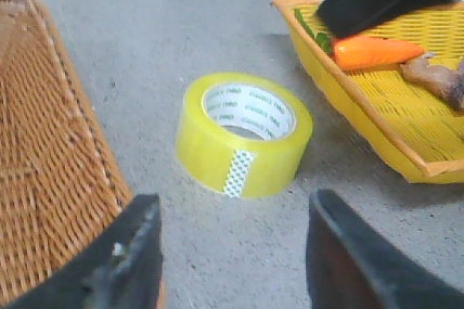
Work out how far left or right the brown wicker basket near column 5, row 181 is from the claw. (in metres) No need to be exact.
left by 0.15 m
Compute the depth of the brown wicker basket near column 5, row 181 in camera coordinates. (in metres) No need to be exact.
approximately 0.36 m
